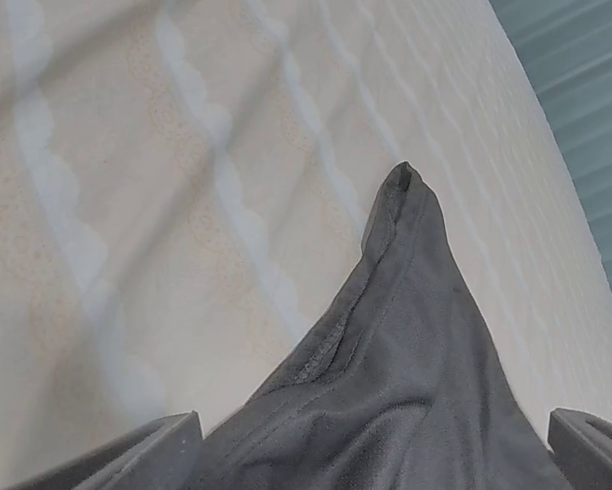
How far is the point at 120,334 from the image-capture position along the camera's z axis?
12.7cm

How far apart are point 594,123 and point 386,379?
1.503m

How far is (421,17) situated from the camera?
43.7 centimetres

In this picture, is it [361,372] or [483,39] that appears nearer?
[361,372]

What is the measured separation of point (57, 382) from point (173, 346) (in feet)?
0.140

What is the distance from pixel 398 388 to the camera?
17.4 cm

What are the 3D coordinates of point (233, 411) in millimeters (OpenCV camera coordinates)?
(-30, 66, 145)

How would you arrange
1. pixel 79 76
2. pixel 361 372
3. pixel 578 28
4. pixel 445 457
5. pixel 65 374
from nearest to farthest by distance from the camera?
1. pixel 65 374
2. pixel 79 76
3. pixel 361 372
4. pixel 445 457
5. pixel 578 28

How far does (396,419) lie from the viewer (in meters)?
0.169

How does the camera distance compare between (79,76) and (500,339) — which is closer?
(79,76)

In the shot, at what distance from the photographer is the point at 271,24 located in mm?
226

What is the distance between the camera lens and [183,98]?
16.9 centimetres

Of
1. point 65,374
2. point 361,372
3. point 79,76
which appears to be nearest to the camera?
point 65,374

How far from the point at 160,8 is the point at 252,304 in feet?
0.505

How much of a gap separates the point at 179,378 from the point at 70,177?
0.272ft

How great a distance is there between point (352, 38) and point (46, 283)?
0.931 feet

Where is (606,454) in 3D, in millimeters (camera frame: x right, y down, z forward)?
(61, 46, 58)

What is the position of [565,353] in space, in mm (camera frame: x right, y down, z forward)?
(360, 157, 445)

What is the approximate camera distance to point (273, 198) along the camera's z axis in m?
0.191

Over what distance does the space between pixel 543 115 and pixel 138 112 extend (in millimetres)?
1183

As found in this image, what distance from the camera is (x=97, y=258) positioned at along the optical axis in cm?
12.9

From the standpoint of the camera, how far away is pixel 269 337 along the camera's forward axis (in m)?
0.166

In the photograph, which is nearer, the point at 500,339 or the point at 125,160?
the point at 125,160
